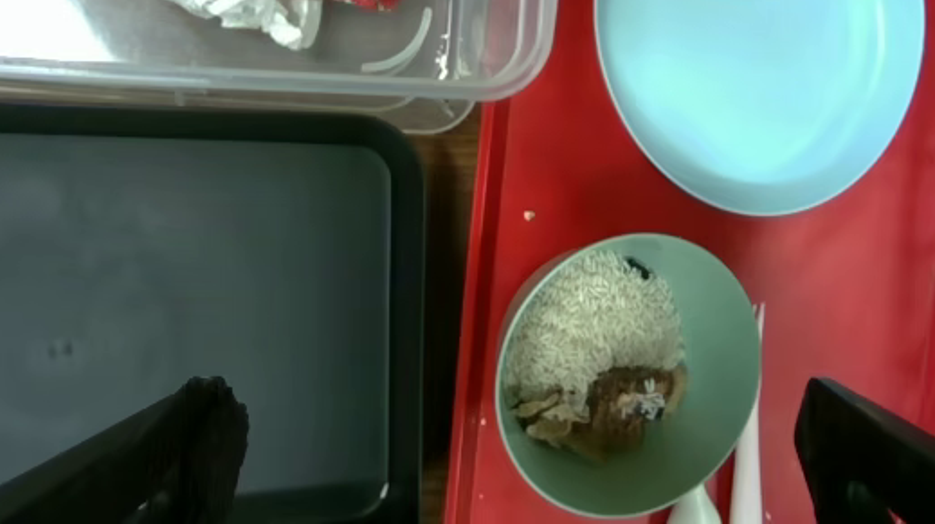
Q1. Gripper needs to go left or right to reach the red tray at (858,269)?
A1. My answer: right.

Q2. Should the hand be moved left or right to match up with the pale green bowl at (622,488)?
A2. Right, I think.

Q3. Robot, how far up or down in your own frame do you need to shift to line up with the pale green bowl, in cm?
A3. 15.1 cm down relative to the gripper axis.

Q4. Could you tell me how far to the left or right the black tray at (182,243) is from the fingers, in cm?
A4. Roughly 13.2 cm left for the black tray at (182,243).

Q5. Along the approach direction, how far must the gripper still advance to reach the black tray at (182,243), in cm?
A5. The black tray at (182,243) is 12.6 cm ahead.

Q6. how far is the pale green bowl in front of gripper along the direction its pointing
In cm, please.
A6. About 10.2 cm, forward only.

